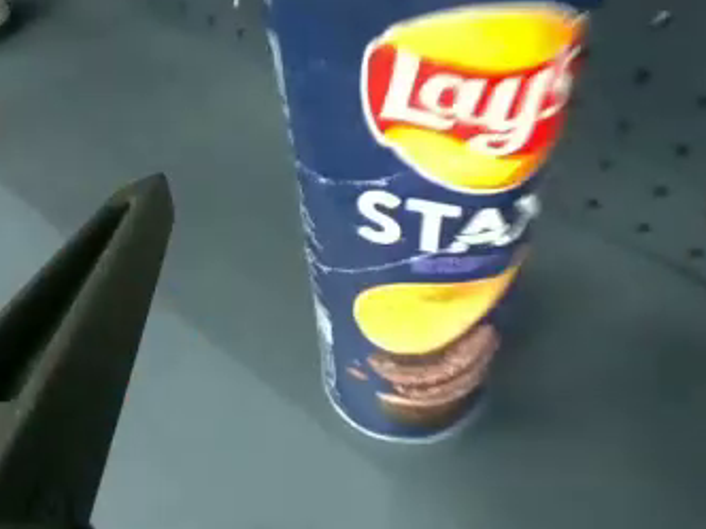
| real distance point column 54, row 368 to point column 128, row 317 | 2.4 cm |
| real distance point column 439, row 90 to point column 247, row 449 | 18.0 cm |
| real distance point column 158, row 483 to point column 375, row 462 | 7.8 cm |
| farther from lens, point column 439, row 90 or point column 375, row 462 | point column 375, row 462 |
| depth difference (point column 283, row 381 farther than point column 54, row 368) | 20.0 cm |
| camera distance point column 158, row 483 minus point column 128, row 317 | 15.1 cm |
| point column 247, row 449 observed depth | 26.6 cm |
